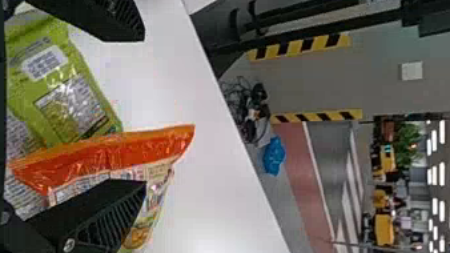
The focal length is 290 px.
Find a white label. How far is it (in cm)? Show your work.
Location: (39, 65)
Edges: (27, 73), (62, 51)
Apparent size = sqrt((62 - 27)**2 + (73 - 51)**2) = 41 px
Actual size ~ 3.9 cm
Depth = focal length * actual size / apparent size = 290 * 3.9 / 41 = 27.6 cm
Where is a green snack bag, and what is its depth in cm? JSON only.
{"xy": [57, 101], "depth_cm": 28.5}
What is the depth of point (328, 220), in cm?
444.0
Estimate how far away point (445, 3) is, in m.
1.078
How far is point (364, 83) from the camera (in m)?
2.145
